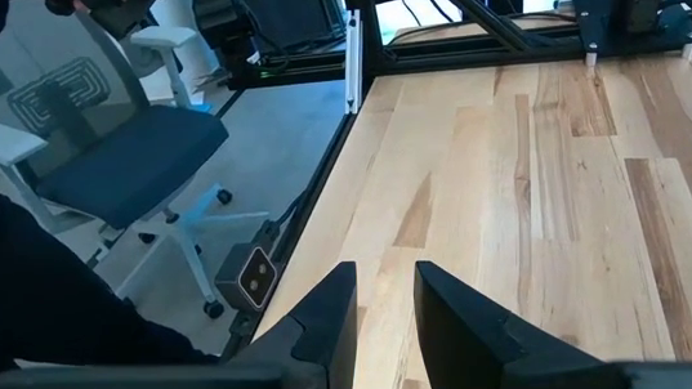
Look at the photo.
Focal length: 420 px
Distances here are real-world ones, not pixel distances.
Kindly provide the distance between the spot at [415, 205] and the spot at [237, 103]. Answer in a sentence. -> Between the spot at [415, 205] and the spot at [237, 103], the distance is 2.71 m.
How far does the camera sit from the spot at [263, 193]? Answer in a sentence. -> Judging by eye, the spot at [263, 193] is 2.06 m from the camera.
Is the spot at [482, 183] nearer than 1 m to the camera or not? (yes/no) -> yes
What's the depth to the spot at [99, 128]? Answer in a sentence. -> From the viewpoint of this photo, the spot at [99, 128] is 1.56 m away.
Is the spot at [612, 177] less than 0.3 m from the camera? (yes/no) -> no
Which of the spot at [237, 103] and the spot at [14, 178] is at the front, depth-wise? Answer in a sentence. -> In the depth comparison of the spot at [237, 103] and the spot at [14, 178], the closer one is the spot at [14, 178].
Next, the distance between the spot at [99, 128] and the spot at [612, 177]. Answer in a sentence. -> The distance of the spot at [99, 128] from the spot at [612, 177] is about 1.66 m.
Where along the depth axis is the spot at [415, 205], counting from the camera? Answer in a sentence. -> In camera coordinates, the spot at [415, 205] has a depth of 0.44 m.
